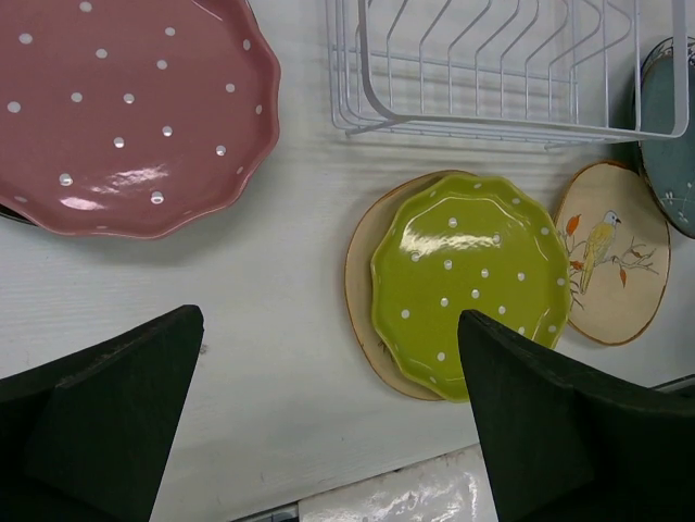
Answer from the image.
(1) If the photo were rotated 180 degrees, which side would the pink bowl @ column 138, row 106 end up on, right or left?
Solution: Right
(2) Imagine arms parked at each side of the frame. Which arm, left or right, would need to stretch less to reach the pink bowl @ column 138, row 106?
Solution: Left
